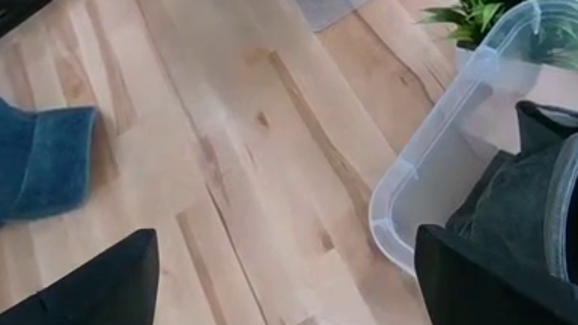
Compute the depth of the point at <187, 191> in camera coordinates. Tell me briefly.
51.4 centimetres from the camera.
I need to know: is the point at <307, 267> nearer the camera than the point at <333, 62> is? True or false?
True.
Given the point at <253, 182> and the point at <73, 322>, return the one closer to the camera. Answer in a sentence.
The point at <73, 322> is in front.
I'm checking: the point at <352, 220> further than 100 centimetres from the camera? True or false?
False.
